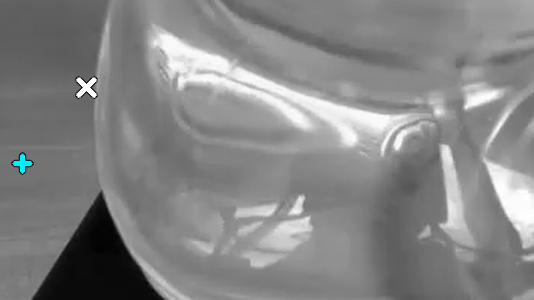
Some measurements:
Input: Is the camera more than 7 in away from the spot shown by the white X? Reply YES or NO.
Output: YES.
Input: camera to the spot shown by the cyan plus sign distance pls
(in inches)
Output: 15.1
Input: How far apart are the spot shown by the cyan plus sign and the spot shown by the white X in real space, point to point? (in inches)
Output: 3.2
